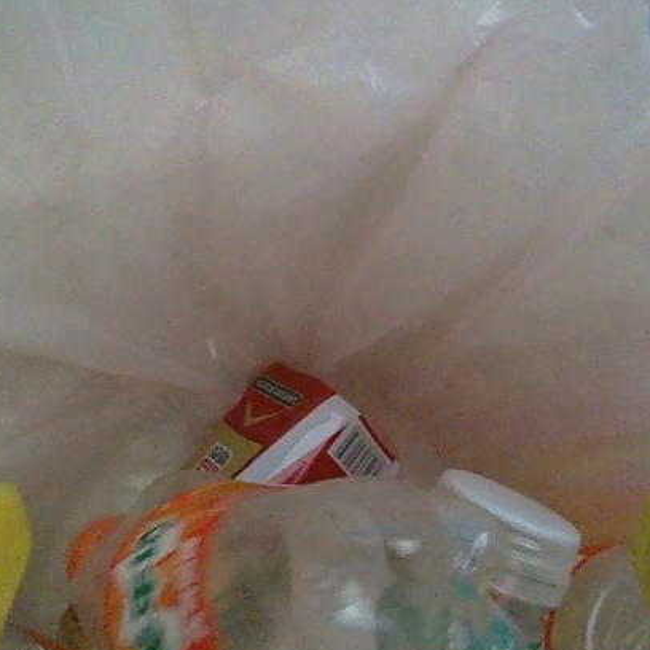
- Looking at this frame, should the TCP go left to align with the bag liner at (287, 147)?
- yep
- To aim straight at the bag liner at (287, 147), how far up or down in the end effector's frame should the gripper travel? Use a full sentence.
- The vertical component of the bag liner at (287, 147)'s offset from the gripper axis, in the wrist image, is 1.5 in up.
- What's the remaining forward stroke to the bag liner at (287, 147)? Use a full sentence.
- The forward distance from the fingertips along the gripper's axis to the bag liner at (287, 147) is 3.0 in.
